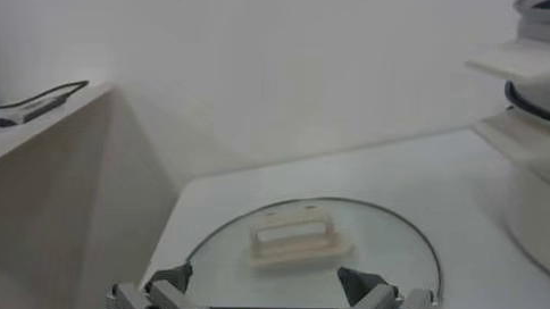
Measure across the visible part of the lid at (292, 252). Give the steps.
Real span ≈ 27.3 cm
Edge pixels: (193, 252), (434, 252)
Apparent span = 434 − 193 = 241 px
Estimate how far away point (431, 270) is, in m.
0.359
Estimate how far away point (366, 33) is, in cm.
55.2
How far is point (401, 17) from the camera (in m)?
0.540
